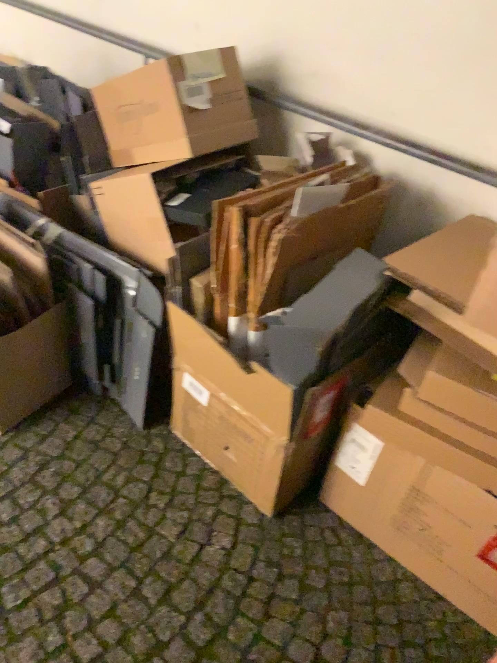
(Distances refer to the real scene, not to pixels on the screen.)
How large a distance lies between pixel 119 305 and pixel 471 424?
0.98 meters

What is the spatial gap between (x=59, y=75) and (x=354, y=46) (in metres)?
1.39

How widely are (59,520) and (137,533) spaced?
0.66 feet

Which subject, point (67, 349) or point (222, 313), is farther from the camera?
point (67, 349)

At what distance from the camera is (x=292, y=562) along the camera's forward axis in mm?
1400

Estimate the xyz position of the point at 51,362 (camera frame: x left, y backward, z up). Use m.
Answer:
(0.57, -1.61, -0.11)

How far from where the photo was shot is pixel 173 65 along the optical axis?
5.54ft

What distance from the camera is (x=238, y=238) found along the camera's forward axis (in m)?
1.21

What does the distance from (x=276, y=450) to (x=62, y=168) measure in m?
1.10

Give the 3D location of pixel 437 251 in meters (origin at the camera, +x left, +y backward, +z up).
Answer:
(-0.44, -1.27, 0.17)

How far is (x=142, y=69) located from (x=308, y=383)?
1.00 m

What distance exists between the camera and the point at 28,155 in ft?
5.51

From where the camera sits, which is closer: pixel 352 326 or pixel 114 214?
pixel 352 326

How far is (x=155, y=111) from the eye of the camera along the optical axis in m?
1.51

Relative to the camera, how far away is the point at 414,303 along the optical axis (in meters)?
1.19

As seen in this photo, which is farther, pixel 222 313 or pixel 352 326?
pixel 222 313

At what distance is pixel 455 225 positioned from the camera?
133cm

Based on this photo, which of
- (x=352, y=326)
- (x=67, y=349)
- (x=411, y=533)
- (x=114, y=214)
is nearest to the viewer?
(x=352, y=326)

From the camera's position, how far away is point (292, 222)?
3.84 ft

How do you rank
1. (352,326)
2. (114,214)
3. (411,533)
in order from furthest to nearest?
(114,214)
(411,533)
(352,326)

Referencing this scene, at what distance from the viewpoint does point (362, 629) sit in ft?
4.22

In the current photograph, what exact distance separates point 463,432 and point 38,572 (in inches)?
39.9

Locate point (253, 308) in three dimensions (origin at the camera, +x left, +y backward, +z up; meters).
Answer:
(-0.01, -1.25, 0.04)
